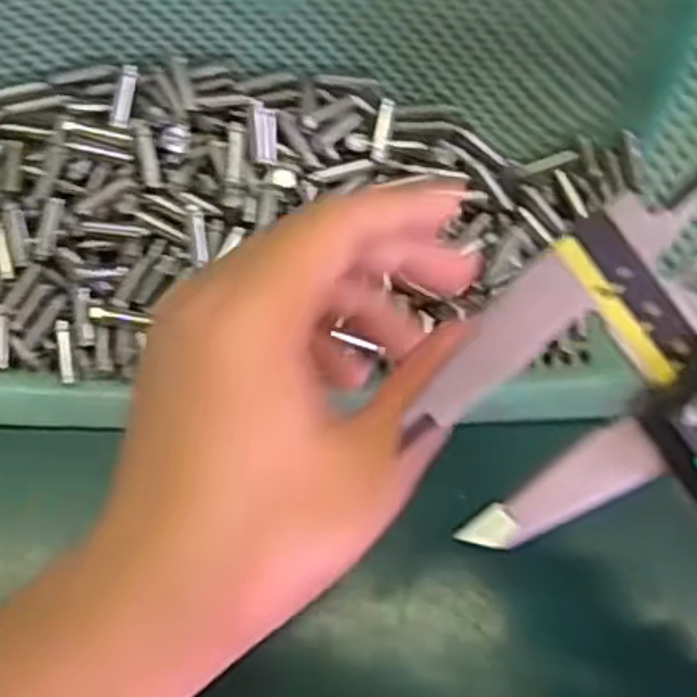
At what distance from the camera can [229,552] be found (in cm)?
20.9

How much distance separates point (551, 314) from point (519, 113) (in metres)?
0.131

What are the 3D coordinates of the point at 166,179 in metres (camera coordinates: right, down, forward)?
(-0.061, -0.057, 0.299)

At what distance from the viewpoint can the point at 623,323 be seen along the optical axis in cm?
19.5

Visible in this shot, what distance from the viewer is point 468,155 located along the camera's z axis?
0.310m

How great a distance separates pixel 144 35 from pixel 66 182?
5.5cm

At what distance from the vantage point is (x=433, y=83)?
0.982 feet

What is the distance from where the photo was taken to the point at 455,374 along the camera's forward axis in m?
0.196

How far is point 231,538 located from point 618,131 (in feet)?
0.637

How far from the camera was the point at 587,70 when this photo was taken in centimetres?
29.1

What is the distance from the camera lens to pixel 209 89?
0.296 meters

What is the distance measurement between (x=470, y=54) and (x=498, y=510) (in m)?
0.152

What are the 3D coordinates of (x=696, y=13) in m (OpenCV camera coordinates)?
(0.105, -0.102, 0.273)

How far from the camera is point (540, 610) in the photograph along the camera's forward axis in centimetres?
38.1

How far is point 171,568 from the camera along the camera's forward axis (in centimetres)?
20.9

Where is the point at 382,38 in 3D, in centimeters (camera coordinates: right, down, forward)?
(1.1, -10.1, 28.9)
